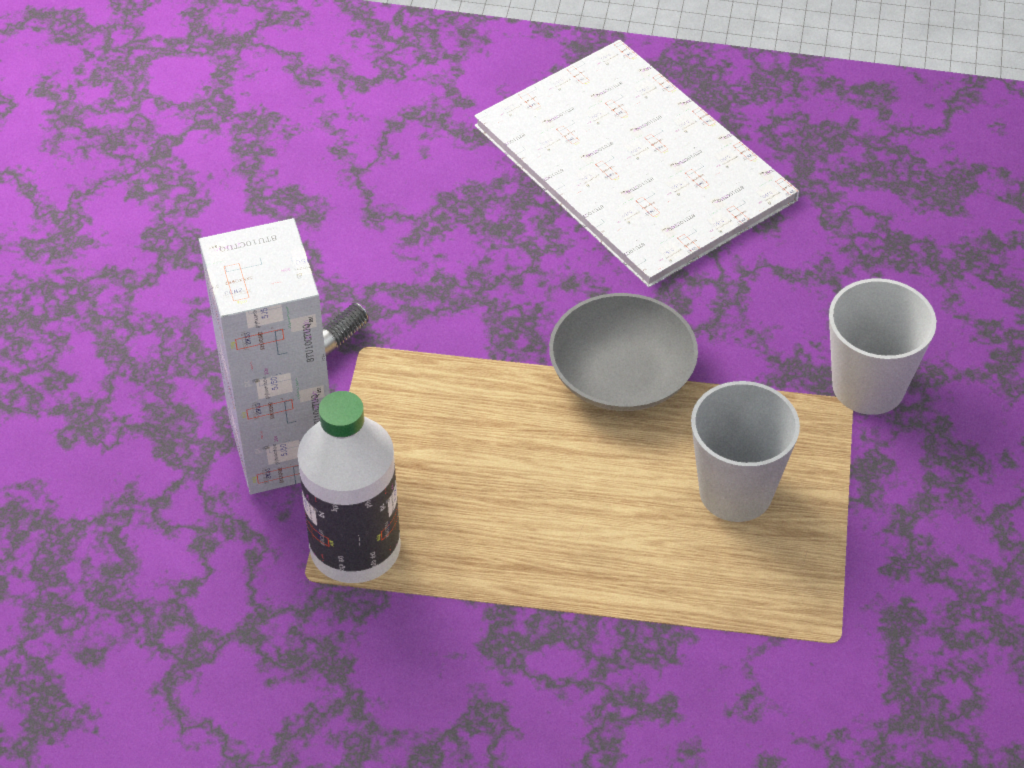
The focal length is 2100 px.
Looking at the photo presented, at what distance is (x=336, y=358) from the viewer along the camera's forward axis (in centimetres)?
164.8

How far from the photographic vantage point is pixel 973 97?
1836 mm

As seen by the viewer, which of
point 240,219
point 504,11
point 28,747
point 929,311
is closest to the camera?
point 28,747

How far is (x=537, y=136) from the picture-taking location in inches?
70.40

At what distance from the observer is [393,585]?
1.511m

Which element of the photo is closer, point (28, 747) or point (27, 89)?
point (28, 747)

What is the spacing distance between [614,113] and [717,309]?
228 millimetres

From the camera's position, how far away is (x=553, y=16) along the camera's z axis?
2932 millimetres

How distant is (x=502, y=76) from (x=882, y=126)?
33.5 cm

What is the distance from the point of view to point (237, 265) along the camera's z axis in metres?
1.435

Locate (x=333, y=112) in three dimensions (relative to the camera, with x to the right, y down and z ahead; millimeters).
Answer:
(-155, -236, 1825)

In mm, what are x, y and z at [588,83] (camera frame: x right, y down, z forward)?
(67, -262, 1830)

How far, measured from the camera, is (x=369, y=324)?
1.670 meters

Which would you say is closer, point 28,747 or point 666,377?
point 28,747

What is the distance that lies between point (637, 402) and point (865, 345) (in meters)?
0.185

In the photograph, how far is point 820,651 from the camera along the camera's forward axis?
1.477 meters

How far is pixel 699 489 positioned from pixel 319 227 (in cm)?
40.8

